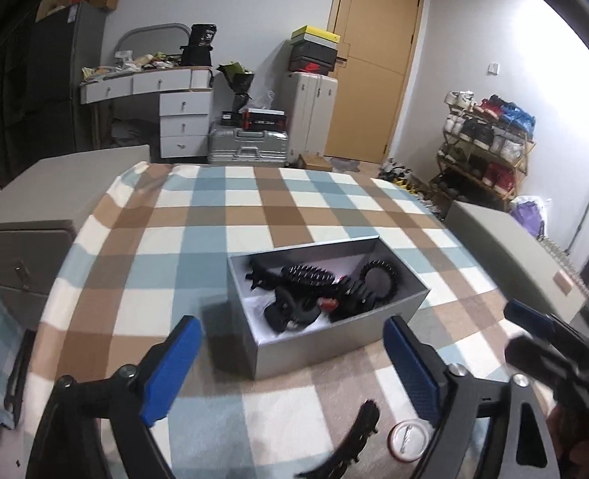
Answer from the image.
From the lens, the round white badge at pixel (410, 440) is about 14.9 cm away.
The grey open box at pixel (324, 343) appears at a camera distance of 18.8 cm.
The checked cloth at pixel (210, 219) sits 37.6 cm from the camera.
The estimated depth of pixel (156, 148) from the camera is 154.6 cm.
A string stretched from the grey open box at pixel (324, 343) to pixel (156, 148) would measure 186.0 cm.
